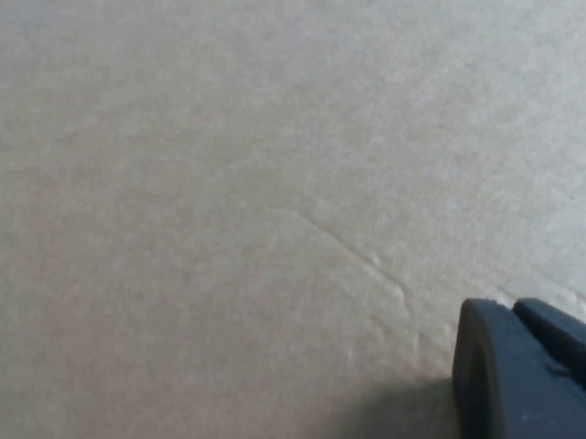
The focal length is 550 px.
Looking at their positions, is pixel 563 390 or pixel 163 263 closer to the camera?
pixel 563 390

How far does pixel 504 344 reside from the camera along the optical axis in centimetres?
9.3

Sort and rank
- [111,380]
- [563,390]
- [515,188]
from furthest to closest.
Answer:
[515,188], [111,380], [563,390]

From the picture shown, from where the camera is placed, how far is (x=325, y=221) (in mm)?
159

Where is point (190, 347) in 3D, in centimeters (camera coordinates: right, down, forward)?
(-2.3, 2.9, 13.5)

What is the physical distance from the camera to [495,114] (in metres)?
0.19

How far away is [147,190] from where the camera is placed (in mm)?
164

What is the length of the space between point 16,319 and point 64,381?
22 mm

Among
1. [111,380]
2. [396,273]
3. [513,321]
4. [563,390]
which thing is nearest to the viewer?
[563,390]

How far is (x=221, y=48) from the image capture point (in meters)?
0.21

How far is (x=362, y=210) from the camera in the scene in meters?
0.16

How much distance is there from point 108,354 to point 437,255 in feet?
0.29

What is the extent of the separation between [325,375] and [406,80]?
116mm

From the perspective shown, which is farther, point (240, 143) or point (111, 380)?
point (240, 143)

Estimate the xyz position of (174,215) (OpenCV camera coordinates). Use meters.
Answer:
(-0.032, -0.003, 0.159)

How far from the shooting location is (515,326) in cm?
10.0

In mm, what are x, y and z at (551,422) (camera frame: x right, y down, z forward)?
(33, 25, 70)

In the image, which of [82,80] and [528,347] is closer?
[528,347]

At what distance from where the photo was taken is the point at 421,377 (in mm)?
132

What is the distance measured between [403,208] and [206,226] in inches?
2.27

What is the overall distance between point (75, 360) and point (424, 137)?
124mm

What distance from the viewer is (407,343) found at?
0.14m
